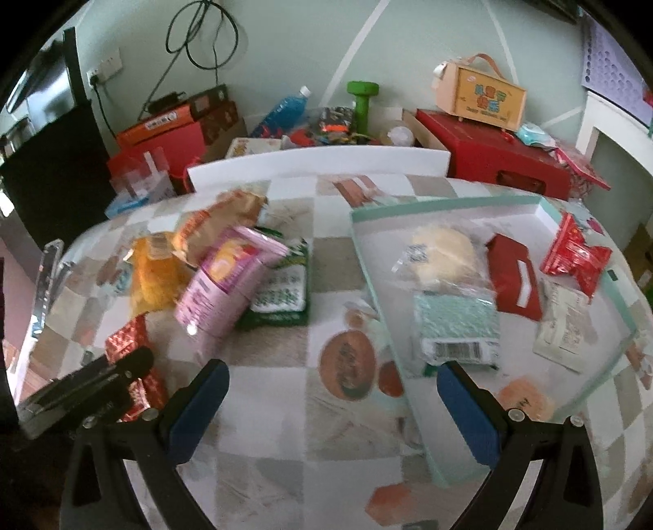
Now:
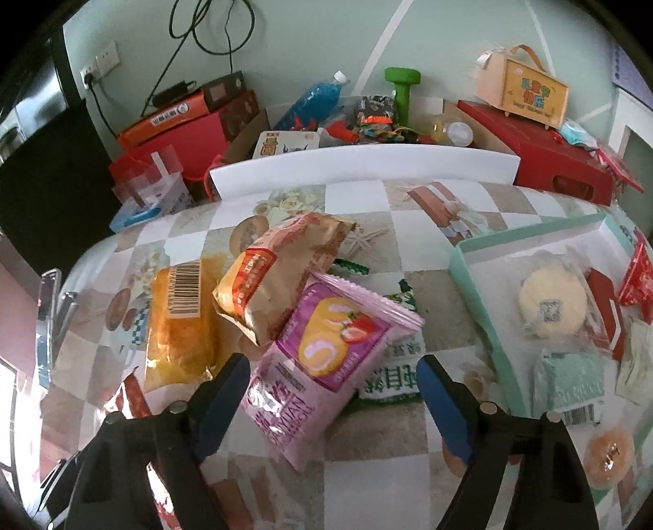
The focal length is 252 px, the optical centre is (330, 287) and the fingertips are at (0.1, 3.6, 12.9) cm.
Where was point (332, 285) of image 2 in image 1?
[240, 232]
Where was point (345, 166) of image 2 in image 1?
[291, 165]
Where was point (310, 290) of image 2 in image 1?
[226, 234]
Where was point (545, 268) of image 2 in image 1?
[433, 227]
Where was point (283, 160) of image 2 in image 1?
[242, 160]
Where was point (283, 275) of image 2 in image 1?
[212, 227]
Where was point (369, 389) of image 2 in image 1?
[259, 304]
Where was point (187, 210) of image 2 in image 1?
[168, 199]
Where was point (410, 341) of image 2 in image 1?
[294, 274]
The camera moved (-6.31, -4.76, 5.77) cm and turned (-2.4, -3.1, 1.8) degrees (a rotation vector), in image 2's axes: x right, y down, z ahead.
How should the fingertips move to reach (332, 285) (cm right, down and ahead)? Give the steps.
In image 1: (240, 232)
Lens distortion: too large to triangulate
Estimated depth ≈ 12.9 cm
Right of the camera = (x - centre x) · depth / focal length = (332 - 330) · 12.9 / 252 = 0.1 cm
Down from the camera = (y - centre y) · depth / focal length = (285 - 287) · 12.9 / 252 = -0.1 cm
Offset = (right, down, depth) - fingertips = (0.1, -0.1, 12.9) - (0.1, 3.6, 12.9) = (0.0, -3.7, 0.0) cm
Between the fingers? no
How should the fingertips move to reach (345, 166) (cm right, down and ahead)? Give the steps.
In image 1: (291, 165)
Lens distortion: too large to triangulate
Estimated depth ≈ 26.4 cm
Right of the camera ≈ 1.6 cm
Down from the camera ≈ -13.8 cm
Offset = (right, down, depth) - fingertips = (1.6, -13.8, 26.4) - (0.1, 3.6, 12.9) = (1.5, -17.4, 13.5) cm
Between the fingers? no
